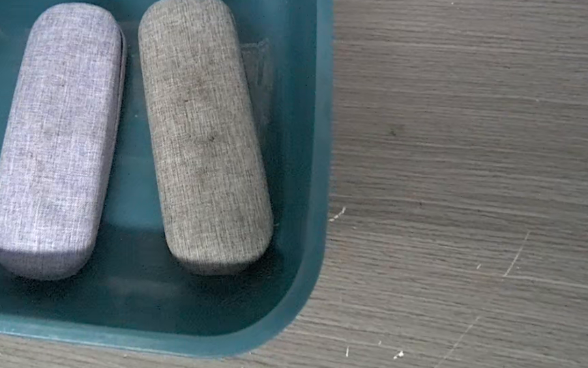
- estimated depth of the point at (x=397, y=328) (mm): 267
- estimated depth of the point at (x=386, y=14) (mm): 312
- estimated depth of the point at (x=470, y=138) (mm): 294
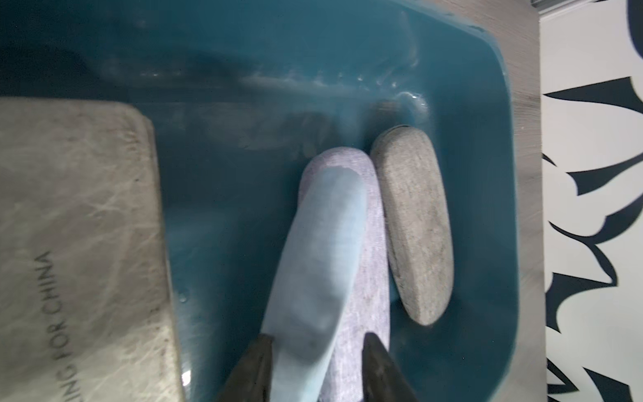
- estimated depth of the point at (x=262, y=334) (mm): 99
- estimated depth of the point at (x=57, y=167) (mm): 72
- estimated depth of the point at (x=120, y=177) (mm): 81
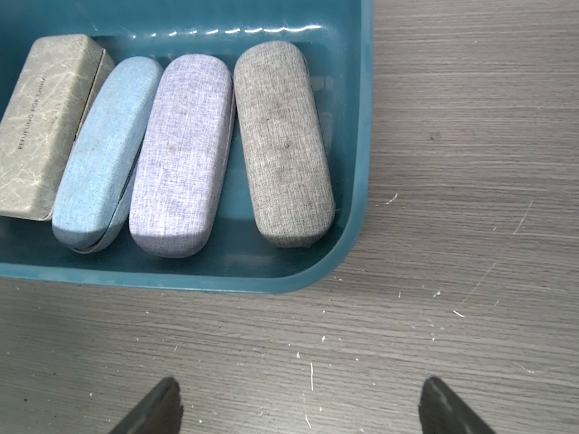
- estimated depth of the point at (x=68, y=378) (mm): 256
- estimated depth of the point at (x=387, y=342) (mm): 207
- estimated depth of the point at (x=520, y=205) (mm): 209
